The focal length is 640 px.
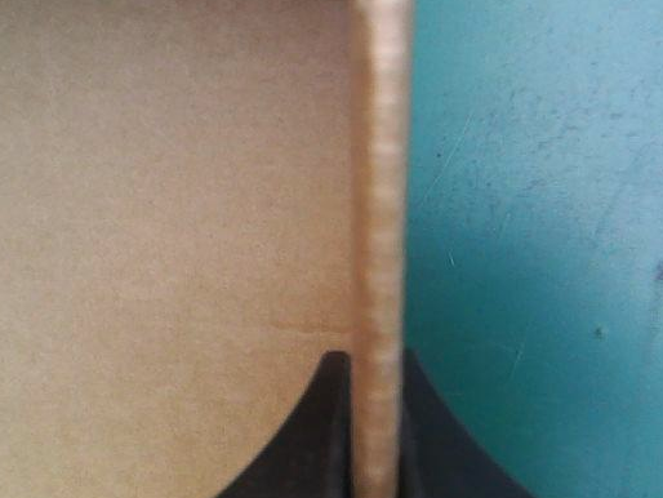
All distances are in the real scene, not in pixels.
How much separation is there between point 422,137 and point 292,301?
0.600ft

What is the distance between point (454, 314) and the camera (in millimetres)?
320

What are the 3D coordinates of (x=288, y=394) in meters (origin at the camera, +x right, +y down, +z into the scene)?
(-0.013, 0.044, 0.194)

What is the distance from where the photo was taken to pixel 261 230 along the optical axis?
18.2cm

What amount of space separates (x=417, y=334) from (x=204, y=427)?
5.89 inches

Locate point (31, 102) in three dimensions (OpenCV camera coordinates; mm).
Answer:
(-85, -42, 184)

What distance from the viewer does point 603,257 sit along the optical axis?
0.969ft

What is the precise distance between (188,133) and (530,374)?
20.3cm

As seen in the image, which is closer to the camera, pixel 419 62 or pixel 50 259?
pixel 50 259

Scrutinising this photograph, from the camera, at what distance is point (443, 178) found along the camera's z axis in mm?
333

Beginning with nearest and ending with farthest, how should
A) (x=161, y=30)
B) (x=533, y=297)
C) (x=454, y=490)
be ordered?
(x=454, y=490) < (x=161, y=30) < (x=533, y=297)

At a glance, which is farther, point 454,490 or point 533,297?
point 533,297

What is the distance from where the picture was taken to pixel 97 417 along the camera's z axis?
0.683ft

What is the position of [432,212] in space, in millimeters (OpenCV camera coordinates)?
(53, -19, 333)

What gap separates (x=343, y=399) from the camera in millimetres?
99

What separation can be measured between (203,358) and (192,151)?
62 mm

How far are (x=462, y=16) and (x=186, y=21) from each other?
0.21 m

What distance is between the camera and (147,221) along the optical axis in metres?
0.19

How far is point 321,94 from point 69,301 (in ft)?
0.33

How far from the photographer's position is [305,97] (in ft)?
0.56

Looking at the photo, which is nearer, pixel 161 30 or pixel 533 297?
pixel 161 30

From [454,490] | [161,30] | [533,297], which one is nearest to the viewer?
[454,490]

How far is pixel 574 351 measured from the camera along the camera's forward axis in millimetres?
294
